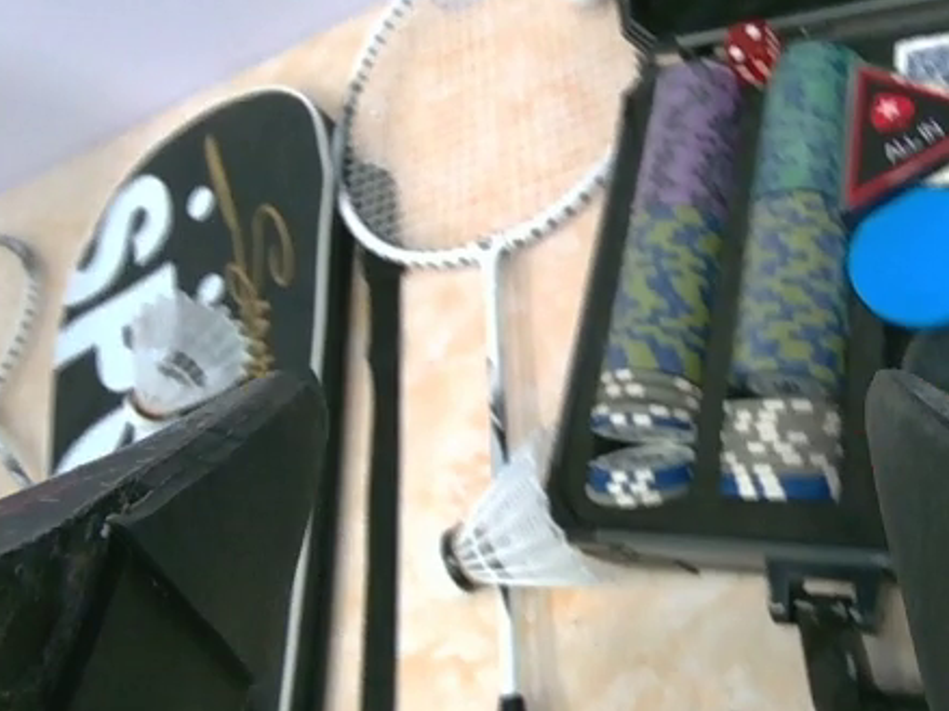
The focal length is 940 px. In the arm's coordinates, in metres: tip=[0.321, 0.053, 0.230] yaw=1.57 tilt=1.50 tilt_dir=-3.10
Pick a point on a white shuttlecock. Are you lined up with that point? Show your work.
White shuttlecock: at (506, 547)
Spot straight below the gripper: (869, 627)
Gap right in the picture ≈ -0.128 m
Gap up in the picture ≈ 0.044 m
Picture right, in the arm's axes = (cos(yaw), sin(yaw)) = (cos(1.57), sin(1.57)) = (0.001, 1.000)
Picture up, in the arm's axes = (-sin(yaw), cos(yaw)) = (-1.000, 0.001)
Move = gap right * picture right + gap up * picture up = -0.128 * (0.001, 1.000) + 0.044 * (-1.000, 0.001) = (-0.044, -0.128) m
Target = tip + move = (0.321, 0.053) + (-0.044, -0.128) = (0.277, -0.075) m
Length of the move = sqrt((-0.044)^2 + (-0.128)^2) = 0.135 m
Lined up (within 0.02 m)? 0.135 >= 0.02, so no
